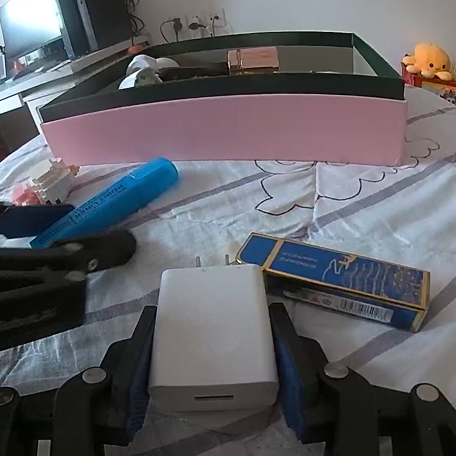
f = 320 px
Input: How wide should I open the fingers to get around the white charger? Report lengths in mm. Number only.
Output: 37
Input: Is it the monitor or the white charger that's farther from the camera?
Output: monitor
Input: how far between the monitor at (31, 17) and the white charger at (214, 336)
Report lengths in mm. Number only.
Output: 1745
